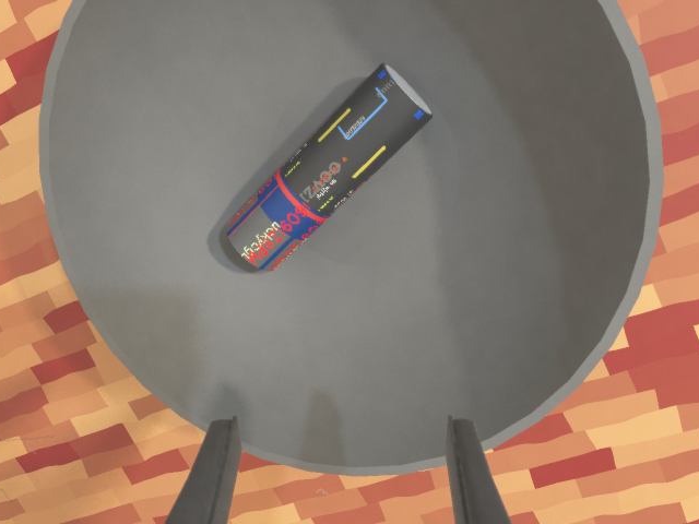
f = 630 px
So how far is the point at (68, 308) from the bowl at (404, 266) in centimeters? 13.4
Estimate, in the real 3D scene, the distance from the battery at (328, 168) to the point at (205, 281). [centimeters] 6.0
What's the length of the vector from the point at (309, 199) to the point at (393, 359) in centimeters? 5.9
